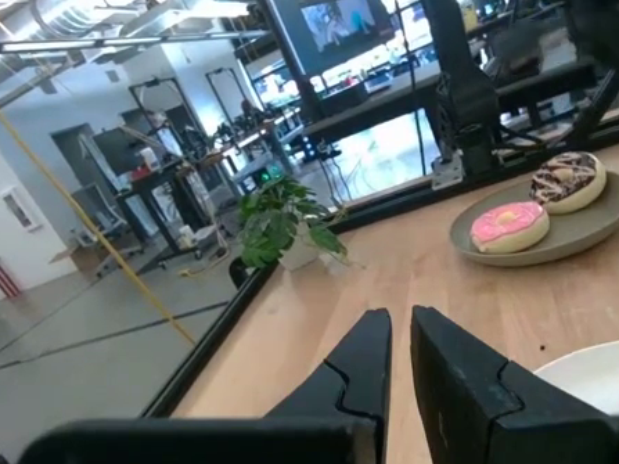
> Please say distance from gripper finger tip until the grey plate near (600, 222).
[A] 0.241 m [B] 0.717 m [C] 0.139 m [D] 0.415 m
D
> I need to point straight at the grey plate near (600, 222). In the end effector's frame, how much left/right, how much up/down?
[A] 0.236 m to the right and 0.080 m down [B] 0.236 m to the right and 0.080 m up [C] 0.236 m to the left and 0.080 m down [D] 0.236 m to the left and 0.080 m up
A
